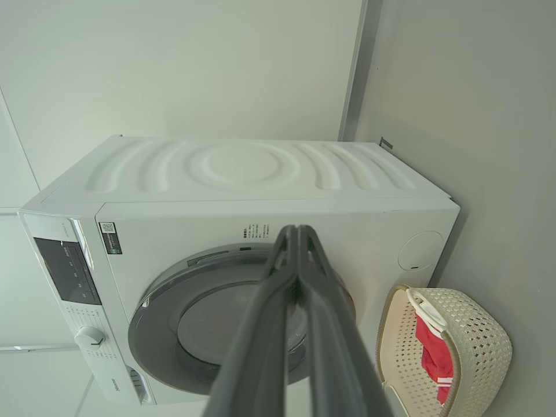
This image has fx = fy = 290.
- Of point (51, 234) and point (413, 391), which lies nearer to the camera?
- point (51, 234)
- Give me the depth of point (291, 220).
- about 19.4 inches
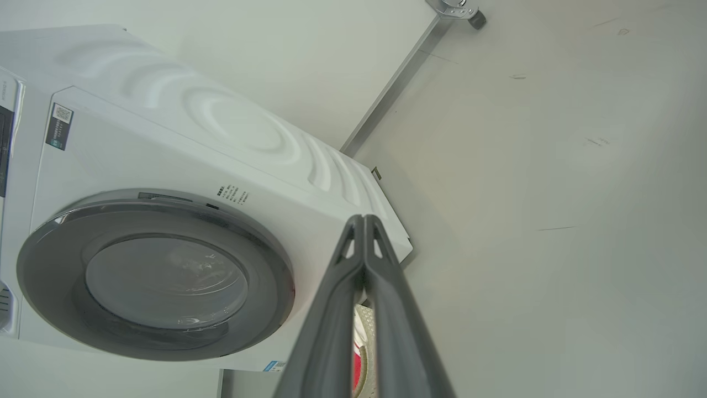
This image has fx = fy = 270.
- Of point (215, 236) and point (122, 134), which lies nearer to the camera?
- point (122, 134)
- Give me the depth of point (191, 20).
- about 29.4 inches
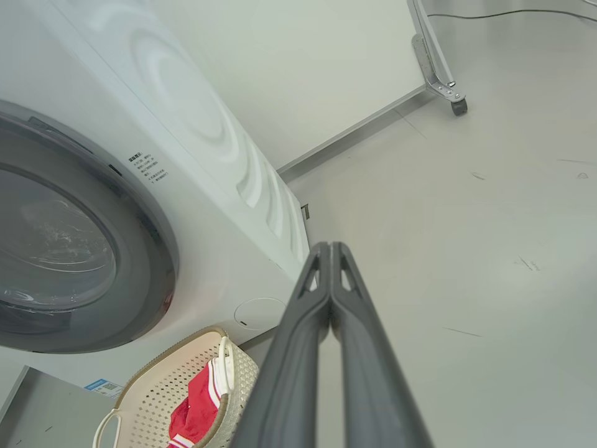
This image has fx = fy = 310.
- Of point (419, 73) and point (211, 230), which lies nearer to the camera?
- point (211, 230)
- Give me the depth of point (340, 194).
- about 36.7 inches
